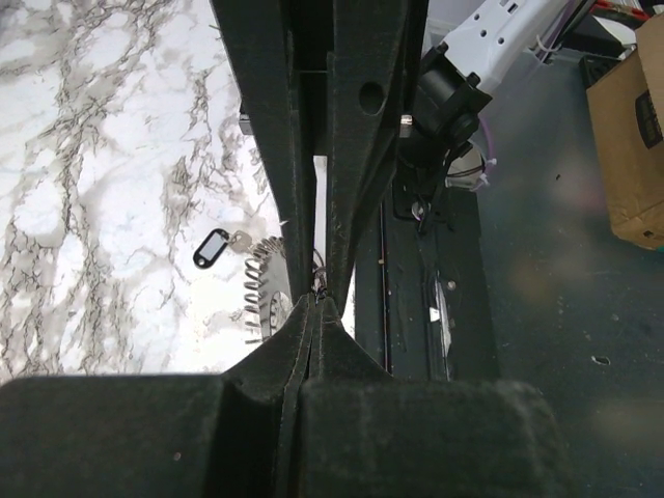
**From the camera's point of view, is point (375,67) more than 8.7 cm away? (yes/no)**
yes

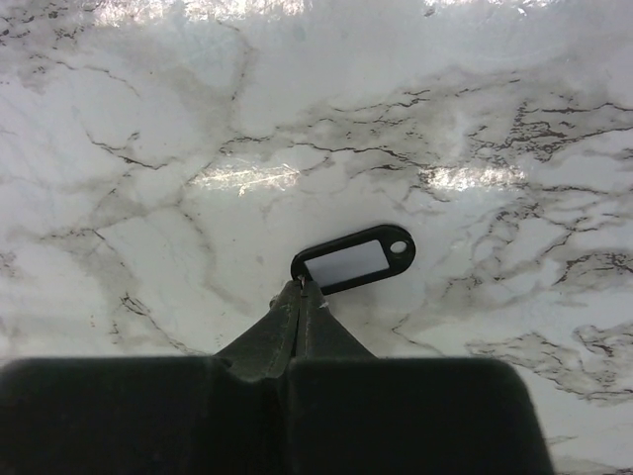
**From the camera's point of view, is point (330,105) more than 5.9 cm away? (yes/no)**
yes

